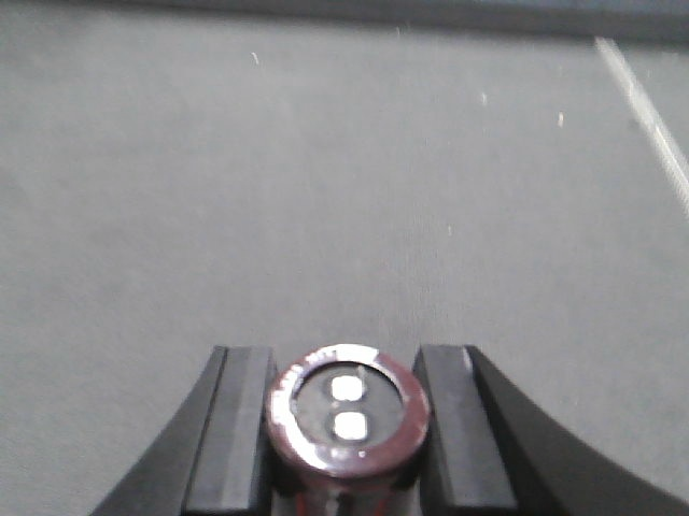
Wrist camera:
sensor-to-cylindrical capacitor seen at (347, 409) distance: 8.9 cm
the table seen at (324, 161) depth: 57.1 cm
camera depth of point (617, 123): 64.0 cm
